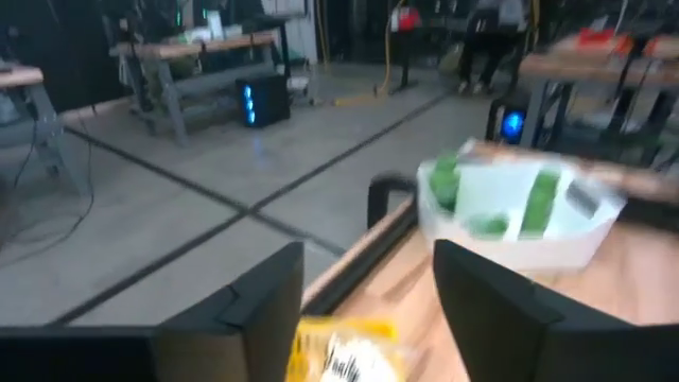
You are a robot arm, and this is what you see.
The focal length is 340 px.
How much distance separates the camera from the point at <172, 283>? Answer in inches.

~63.5 inches

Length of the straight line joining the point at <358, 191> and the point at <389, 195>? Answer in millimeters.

~1770 millimeters

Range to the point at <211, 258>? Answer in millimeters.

~1761 millimeters

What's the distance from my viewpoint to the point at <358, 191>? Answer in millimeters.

~2320 millimeters

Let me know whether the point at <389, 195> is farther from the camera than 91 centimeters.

no

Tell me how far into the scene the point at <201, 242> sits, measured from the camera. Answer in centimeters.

~188.3 centimeters

